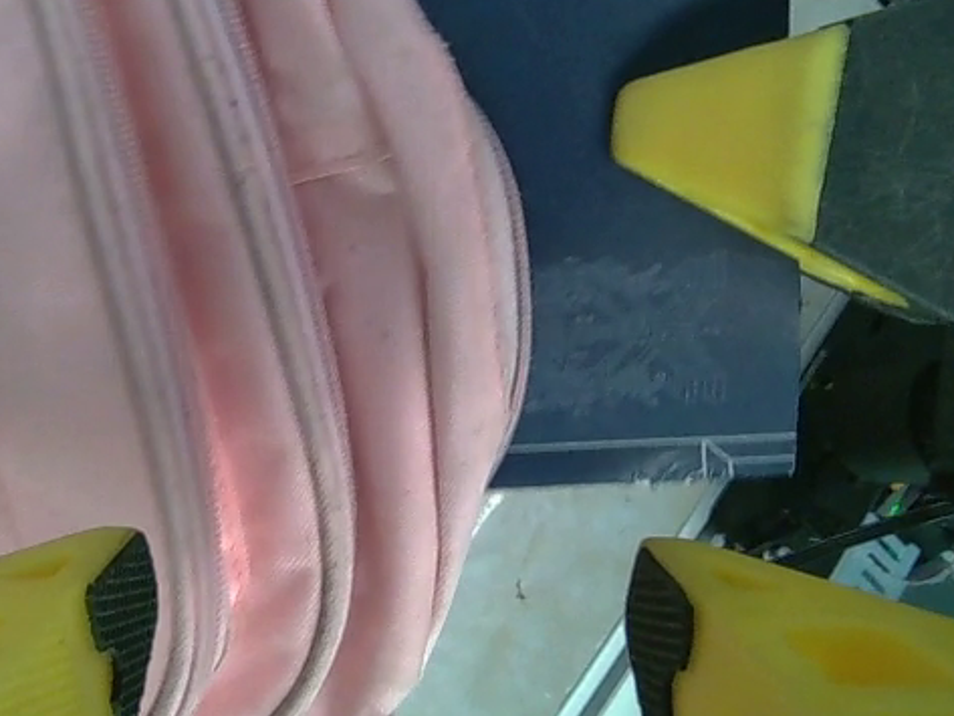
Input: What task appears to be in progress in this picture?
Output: A gripper appears to be positioned to handle a pink zippered bag beside a dark blue flat item.
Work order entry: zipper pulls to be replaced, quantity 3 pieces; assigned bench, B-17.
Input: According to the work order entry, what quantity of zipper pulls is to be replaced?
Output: 3 pieces
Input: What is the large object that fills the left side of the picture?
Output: A pink bag with zippers
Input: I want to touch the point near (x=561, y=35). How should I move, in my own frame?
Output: 3.2 cm right / 4.8 cm up / 8.7 cm forward.
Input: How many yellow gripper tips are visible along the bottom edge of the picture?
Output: Two
